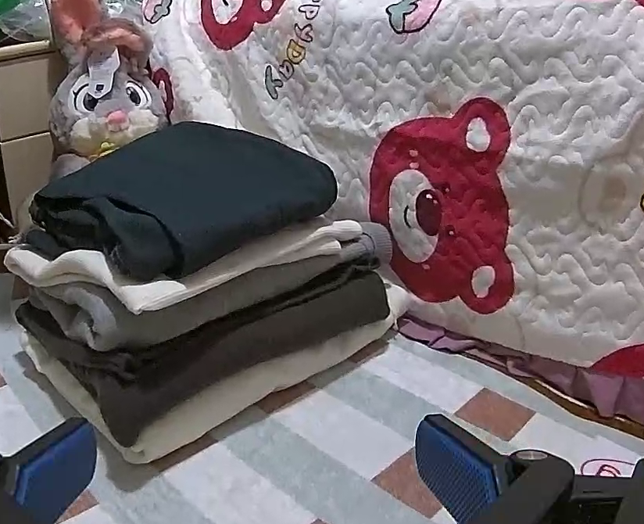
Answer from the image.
Note to self: check how much farther the point at (31, 87) is from the camera than the point at (559, 337). Report lengths in inches. Digits only. Answer: 12.5
If I'm looking through this camera, how far away is the point at (356, 187) (inches)? Digits only. Answer: 29.9
Is the point at (484, 425) out past 10 inches from the camera? Answer: Yes.
